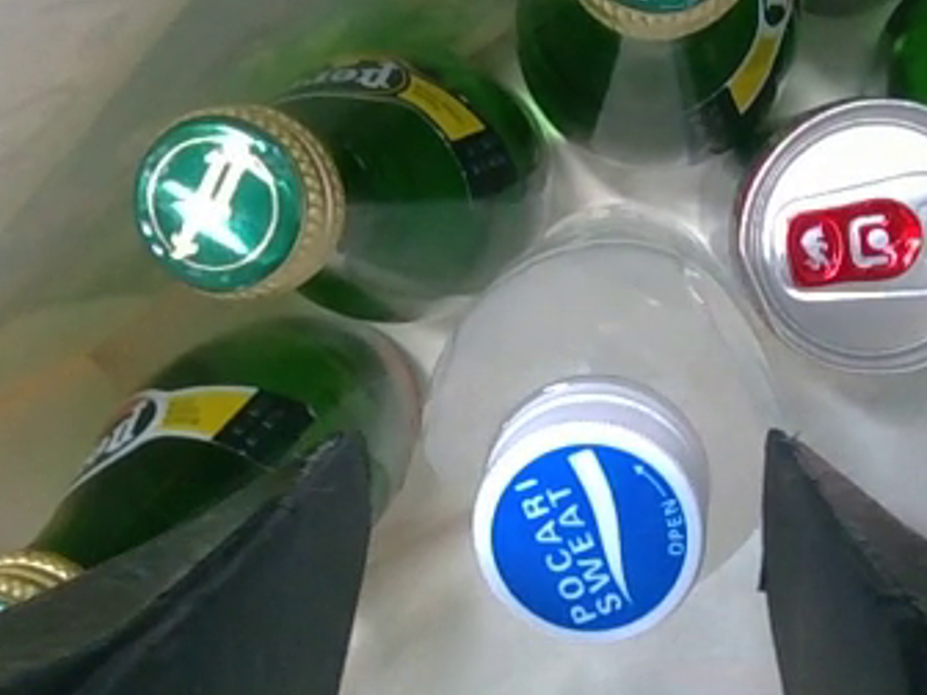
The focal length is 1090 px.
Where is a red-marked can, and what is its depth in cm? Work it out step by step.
Location: (881, 213)
Endpoints: (877, 100), (877, 370)
Size in pixels = 370 - 100 = 270 px
Real size ≈ 5.1 cm
Depth = focal length * real size / size in pixels = 1090 * 5.1 / 270 = 20.6 cm
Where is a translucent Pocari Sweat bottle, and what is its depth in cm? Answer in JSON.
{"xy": [597, 420], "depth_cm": 13.4}
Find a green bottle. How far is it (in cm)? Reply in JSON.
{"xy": [255, 398], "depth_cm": 24.4}
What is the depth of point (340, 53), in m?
0.238
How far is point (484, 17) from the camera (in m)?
0.286
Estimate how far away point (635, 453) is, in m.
0.133
